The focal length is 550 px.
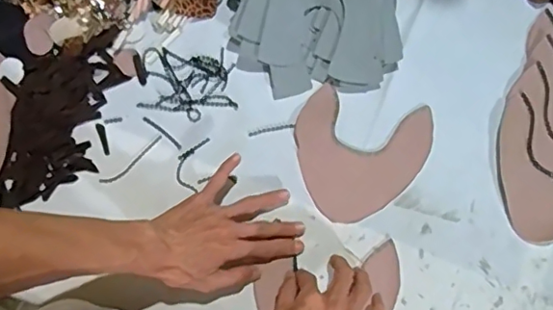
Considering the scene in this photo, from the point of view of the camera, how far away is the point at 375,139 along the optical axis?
0.679 metres

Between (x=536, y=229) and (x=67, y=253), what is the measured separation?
0.523 m

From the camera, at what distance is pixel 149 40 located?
0.706m

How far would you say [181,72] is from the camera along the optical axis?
0.700m

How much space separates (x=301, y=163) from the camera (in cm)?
67.0

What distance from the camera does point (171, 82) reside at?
69.7 cm

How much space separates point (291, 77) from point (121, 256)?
0.310m

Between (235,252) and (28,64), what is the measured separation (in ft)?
1.134

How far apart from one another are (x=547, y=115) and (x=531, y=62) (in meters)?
0.070

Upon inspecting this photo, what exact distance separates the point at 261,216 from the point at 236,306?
0.355 ft

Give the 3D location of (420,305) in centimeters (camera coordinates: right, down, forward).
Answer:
(16.7, 17.5, 63.8)

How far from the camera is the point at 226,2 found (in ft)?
2.334

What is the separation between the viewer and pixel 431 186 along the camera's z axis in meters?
0.666

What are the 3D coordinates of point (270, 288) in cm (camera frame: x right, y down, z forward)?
(-0.7, 15.7, 64.9)

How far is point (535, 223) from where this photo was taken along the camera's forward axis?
2.162 feet

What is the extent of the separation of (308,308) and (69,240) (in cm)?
23.7

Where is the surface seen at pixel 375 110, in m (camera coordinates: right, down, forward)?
(0.123, -0.056, 0.684)

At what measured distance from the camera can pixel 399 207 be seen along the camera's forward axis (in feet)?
2.166
